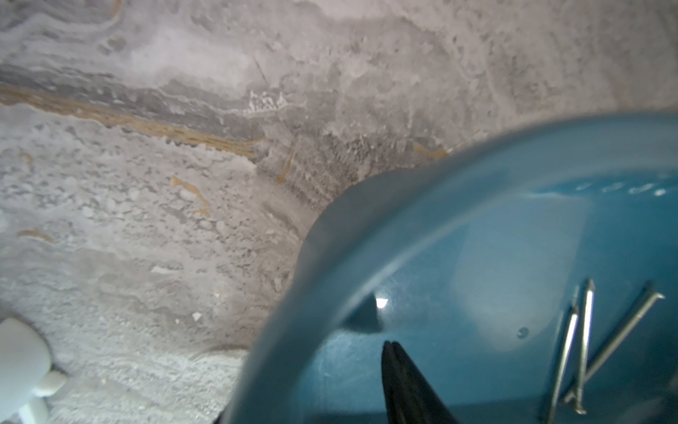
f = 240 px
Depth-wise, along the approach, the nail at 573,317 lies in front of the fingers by 0.7 inches.
